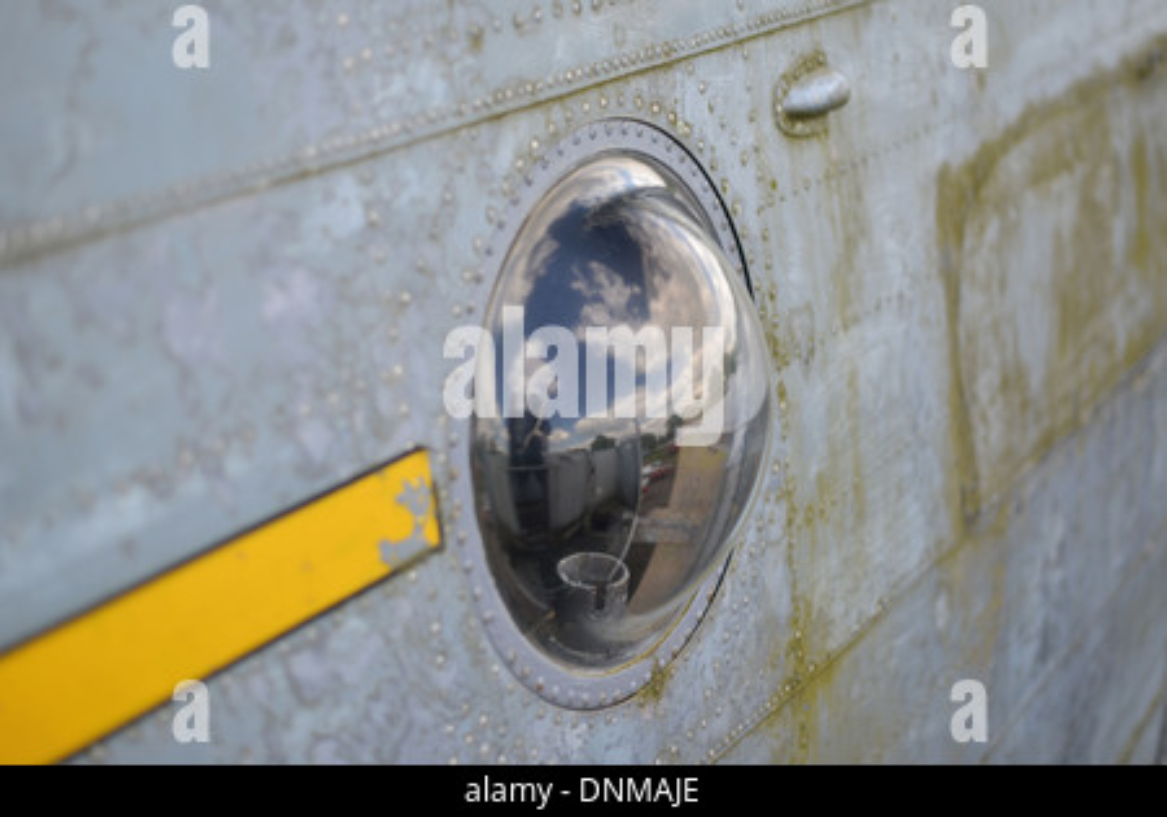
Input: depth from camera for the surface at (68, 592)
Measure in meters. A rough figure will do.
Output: approximately 1.3 m
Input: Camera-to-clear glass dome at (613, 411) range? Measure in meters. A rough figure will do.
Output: approximately 1.6 m
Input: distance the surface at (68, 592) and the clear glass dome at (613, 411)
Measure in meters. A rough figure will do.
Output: approximately 0.5 m
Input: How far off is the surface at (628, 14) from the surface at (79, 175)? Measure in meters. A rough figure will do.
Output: approximately 0.7 m
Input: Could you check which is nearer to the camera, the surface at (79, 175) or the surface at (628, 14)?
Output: the surface at (79, 175)
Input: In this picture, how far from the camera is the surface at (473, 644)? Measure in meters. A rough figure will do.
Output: approximately 1.6 m
